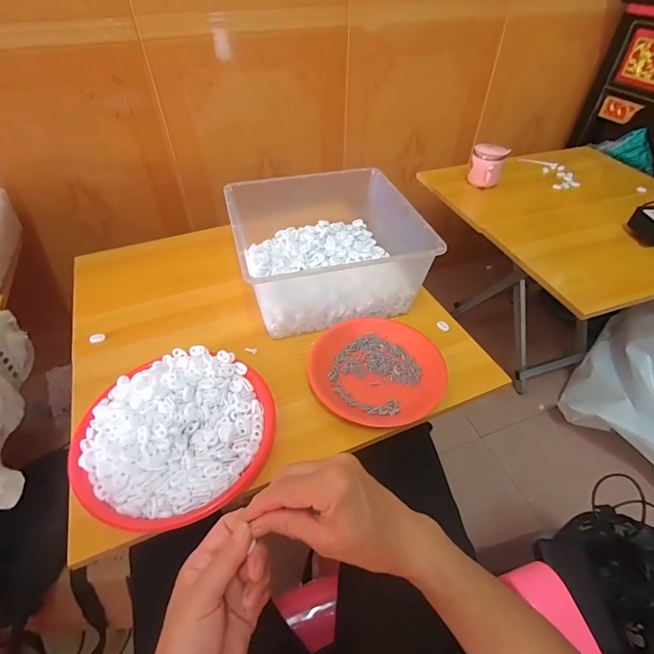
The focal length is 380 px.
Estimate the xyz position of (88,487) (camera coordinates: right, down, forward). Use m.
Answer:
(-0.267, 0.180, 0.430)

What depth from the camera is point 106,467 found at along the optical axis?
0.439 metres

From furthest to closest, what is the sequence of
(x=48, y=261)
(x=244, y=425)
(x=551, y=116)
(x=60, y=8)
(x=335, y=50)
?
(x=551, y=116)
(x=48, y=261)
(x=335, y=50)
(x=60, y=8)
(x=244, y=425)

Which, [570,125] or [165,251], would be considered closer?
[165,251]

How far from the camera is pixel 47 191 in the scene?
2.737 feet

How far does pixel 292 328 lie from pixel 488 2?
89.1cm

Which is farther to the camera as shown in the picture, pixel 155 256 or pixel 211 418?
pixel 155 256

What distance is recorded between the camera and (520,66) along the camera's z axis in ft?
3.539

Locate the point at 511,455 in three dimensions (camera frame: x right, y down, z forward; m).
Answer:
(0.501, 0.350, 1.047)

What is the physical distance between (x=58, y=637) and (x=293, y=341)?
68.0cm

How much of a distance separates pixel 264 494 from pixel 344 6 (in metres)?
0.934

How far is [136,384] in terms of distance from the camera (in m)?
0.504

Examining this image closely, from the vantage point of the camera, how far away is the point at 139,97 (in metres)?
0.787

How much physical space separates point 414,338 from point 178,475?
1.248 ft

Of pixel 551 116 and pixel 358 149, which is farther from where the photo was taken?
pixel 551 116

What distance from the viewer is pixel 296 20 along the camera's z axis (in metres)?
0.788

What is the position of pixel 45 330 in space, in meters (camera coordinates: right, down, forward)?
(-0.743, 0.009, 1.015)

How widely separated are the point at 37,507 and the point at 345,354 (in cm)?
54.2

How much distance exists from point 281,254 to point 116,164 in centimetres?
46.9

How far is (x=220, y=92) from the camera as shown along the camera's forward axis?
84.3 cm

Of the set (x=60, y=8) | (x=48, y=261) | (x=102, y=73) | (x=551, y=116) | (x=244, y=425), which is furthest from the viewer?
(x=551, y=116)

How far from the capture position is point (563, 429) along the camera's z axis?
1042 mm

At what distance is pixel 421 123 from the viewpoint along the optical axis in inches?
41.69
